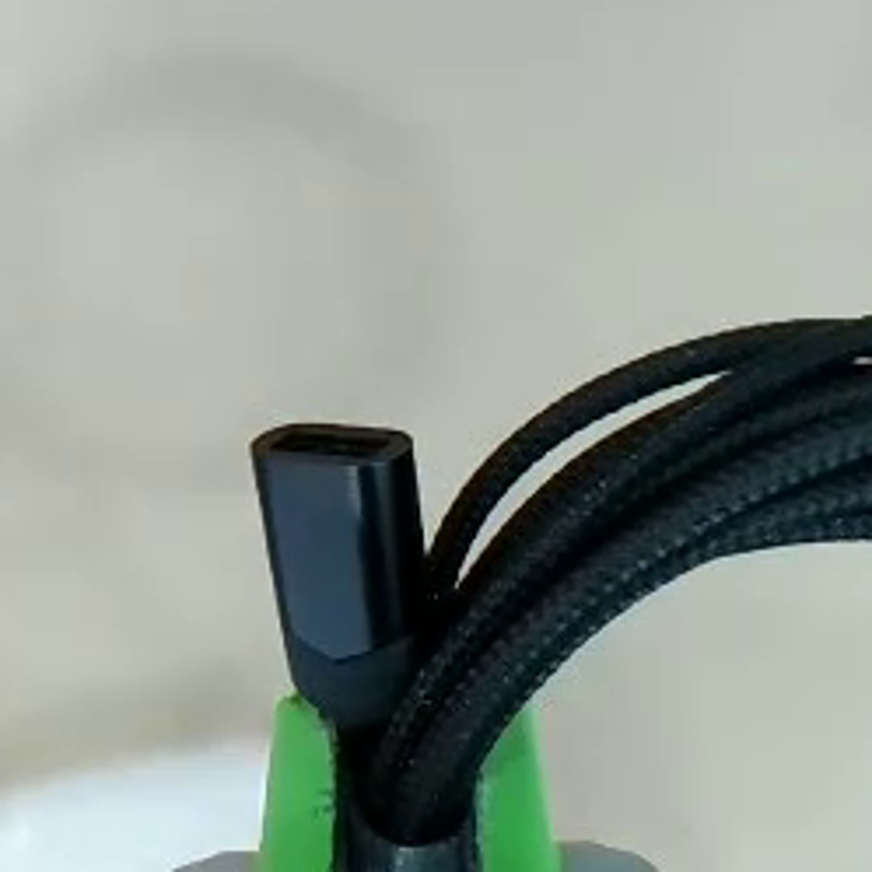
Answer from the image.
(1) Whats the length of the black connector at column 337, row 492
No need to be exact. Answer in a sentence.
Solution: Judging from the image, the black connector at column 337, row 492 is about 3 cm long.
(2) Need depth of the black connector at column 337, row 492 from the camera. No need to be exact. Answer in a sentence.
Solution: The camera sees the black connector at column 337, row 492 at a depth of 12 cm.
